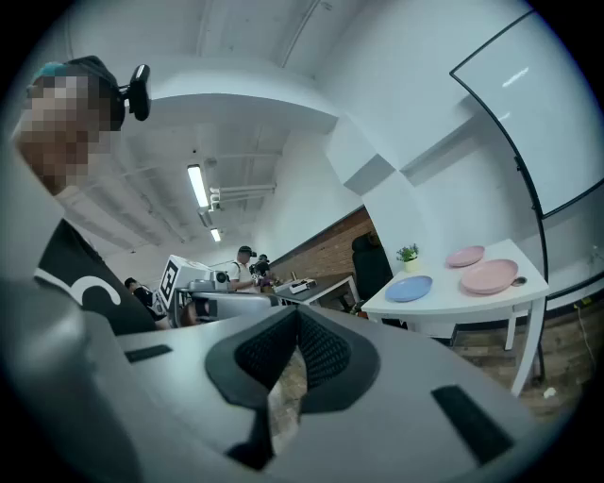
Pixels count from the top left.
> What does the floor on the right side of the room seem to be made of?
Wood or wood-look planks.
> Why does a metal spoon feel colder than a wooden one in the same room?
Metal conducts heat away from your hand faster than wood does.
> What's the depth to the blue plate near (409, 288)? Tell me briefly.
Estimated at 0.65 meters.
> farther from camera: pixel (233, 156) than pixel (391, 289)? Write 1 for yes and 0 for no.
1
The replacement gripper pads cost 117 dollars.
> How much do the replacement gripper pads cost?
117 dollars.
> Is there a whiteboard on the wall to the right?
Yes, a whiteboard with a dark frame is on the right.
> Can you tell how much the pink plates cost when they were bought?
No, I can't tell what they cost from a photo.
